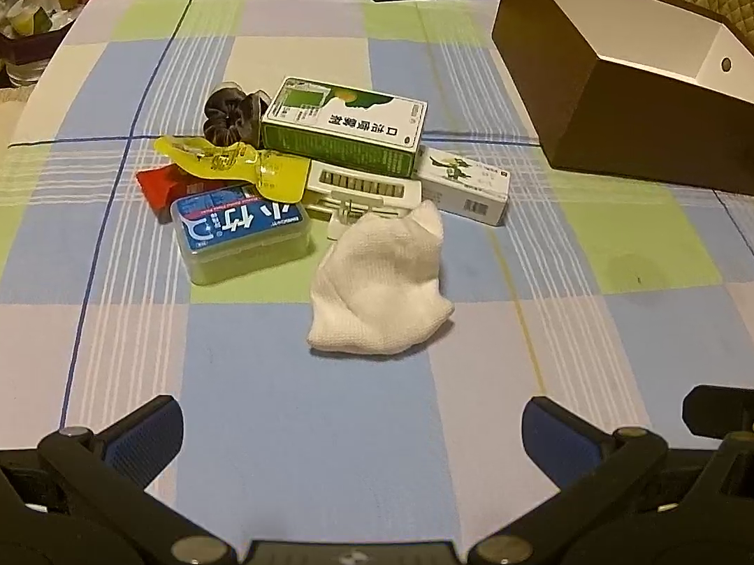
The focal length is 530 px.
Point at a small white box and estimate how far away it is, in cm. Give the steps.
Location: (463, 184)
Opposite edges: (417, 173), (507, 201)
Size in the image = sqrt((507 - 417)^2 + (201 - 173)^2) = 94 px
Real size ≈ 7.1 cm
Distance = focal length * real size / size in the image = 530 * 7.1 / 94 = 40.0 cm
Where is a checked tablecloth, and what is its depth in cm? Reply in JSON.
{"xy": [295, 390], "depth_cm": 29.2}
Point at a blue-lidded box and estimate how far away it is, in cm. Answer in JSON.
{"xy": [240, 230], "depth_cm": 32.2}
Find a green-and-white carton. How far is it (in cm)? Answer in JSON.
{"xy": [344, 125], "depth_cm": 36.0}
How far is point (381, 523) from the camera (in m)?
0.25
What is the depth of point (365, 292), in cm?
29.9
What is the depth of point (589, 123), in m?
0.40
